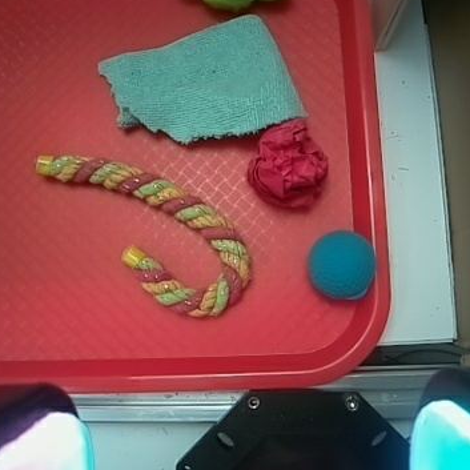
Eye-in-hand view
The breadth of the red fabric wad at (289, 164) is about 4.8 cm.
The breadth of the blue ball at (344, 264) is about 4.2 cm.
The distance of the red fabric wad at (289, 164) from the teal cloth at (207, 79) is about 9.3 cm.
